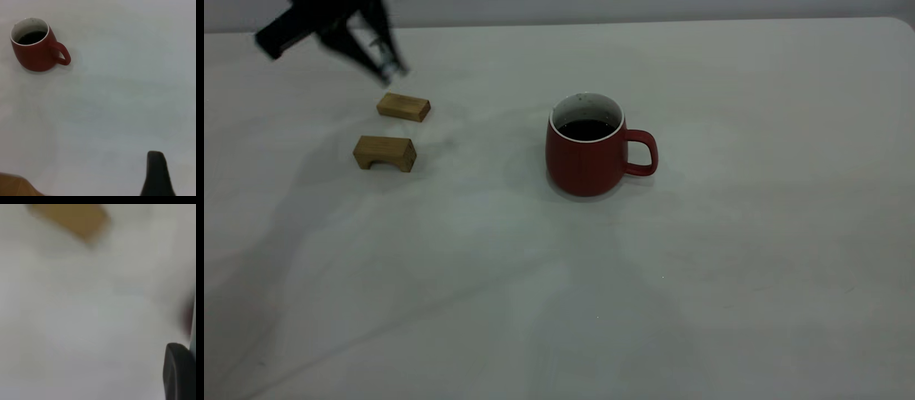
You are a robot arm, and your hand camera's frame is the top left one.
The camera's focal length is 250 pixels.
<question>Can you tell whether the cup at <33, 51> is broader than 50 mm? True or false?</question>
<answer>true</answer>
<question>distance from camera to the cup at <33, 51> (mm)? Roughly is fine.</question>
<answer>504 mm</answer>
